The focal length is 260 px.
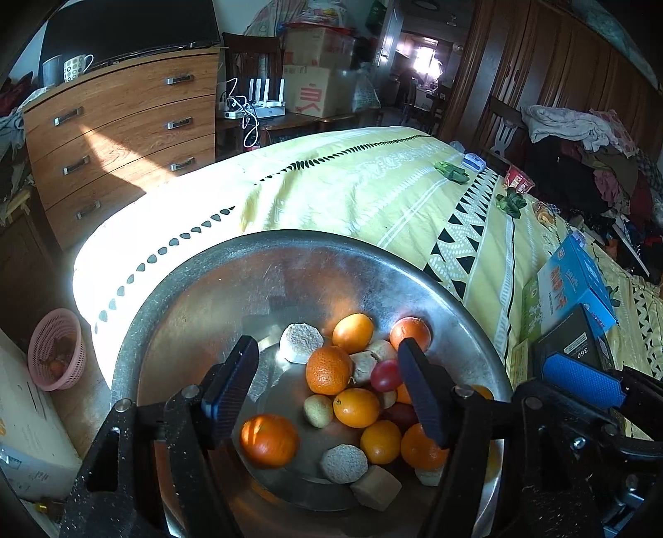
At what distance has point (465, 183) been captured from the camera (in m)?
0.697

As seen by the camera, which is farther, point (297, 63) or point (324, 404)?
point (297, 63)

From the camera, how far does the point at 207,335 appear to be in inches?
6.41

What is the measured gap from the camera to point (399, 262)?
24.5cm

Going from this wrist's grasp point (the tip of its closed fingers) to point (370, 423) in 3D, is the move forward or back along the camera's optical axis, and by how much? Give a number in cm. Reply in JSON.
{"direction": "forward", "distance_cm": 3.9}

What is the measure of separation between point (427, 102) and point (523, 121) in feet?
9.617

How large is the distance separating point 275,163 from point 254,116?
0.752m

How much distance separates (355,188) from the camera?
0.459 m

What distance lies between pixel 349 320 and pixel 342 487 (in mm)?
148

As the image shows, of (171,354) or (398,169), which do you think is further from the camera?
(398,169)

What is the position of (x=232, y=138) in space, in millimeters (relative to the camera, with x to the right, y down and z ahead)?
(-483, -676, 1054)

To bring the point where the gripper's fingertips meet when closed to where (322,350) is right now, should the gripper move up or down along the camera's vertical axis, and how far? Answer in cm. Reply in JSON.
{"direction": "down", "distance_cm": 2.4}

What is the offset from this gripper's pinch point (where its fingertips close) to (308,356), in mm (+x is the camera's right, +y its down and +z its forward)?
(-18, 32, 72)

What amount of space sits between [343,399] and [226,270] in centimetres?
12.7

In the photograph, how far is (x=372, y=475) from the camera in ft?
0.449

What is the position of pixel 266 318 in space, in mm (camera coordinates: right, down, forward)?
(-56, 37, 218)

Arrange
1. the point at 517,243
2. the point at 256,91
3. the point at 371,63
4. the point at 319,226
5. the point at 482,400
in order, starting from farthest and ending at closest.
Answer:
1. the point at 371,63
2. the point at 256,91
3. the point at 517,243
4. the point at 319,226
5. the point at 482,400

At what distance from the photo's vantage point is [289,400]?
0.184m

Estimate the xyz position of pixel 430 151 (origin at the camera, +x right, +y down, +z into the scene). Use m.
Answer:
(0.372, -0.467, 0.821)

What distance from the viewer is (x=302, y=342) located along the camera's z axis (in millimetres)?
208

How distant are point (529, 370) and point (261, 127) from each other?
1.267 m

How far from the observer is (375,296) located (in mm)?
249

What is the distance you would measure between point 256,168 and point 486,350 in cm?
45.1

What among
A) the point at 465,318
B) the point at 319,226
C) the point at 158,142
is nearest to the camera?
the point at 465,318

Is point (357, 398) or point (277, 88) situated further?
point (277, 88)

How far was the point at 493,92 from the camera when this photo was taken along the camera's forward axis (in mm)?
1229

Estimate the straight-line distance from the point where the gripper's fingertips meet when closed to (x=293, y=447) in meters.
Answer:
0.080
